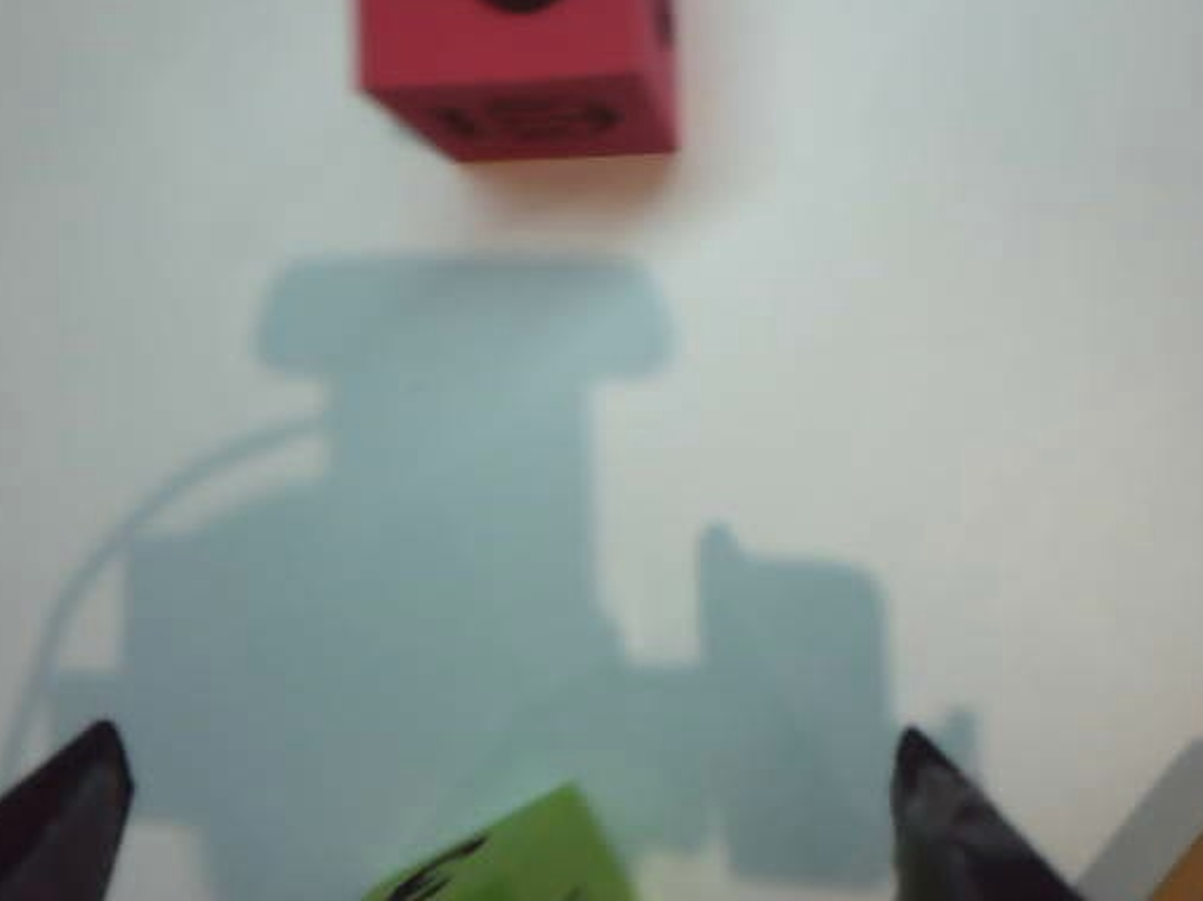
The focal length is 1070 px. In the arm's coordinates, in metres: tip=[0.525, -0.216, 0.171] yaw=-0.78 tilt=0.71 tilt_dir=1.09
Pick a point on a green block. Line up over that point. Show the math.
Green block: pixel (548, 852)
Spot straight below the gripper: (705, 632)
Error right in the image ≈ -0.021 m
Error up in the image ≈ -0.034 m
Image right, in the arm's axes = (cos(yaw), sin(yaw)) = (cos(-0.78), sin(-0.78)) = (0.711, -0.703)
Image up, in the arm's axes = (-sin(yaw), cos(yaw)) = (0.703, 0.711)
Move = error right · image right + error up · image up = -0.021 · (0.711, -0.703) + (-0.034) · (0.703, 0.711) = (-0.039, -0.009) m
Target = tip + move = (0.525, -0.216) + (-0.039, -0.009) = (0.486, -0.225) m
Distance to move = √((-0.039)² + (-0.009)²) = 0.040 m
Lined up before moving (within 0.02 m)? 0.040 ≥ 0.02, so no
